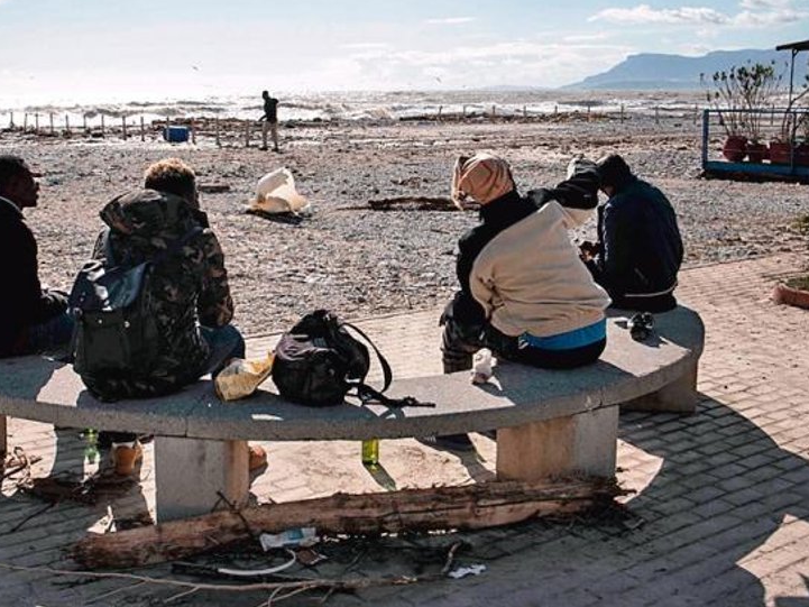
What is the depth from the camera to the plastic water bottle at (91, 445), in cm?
556.2
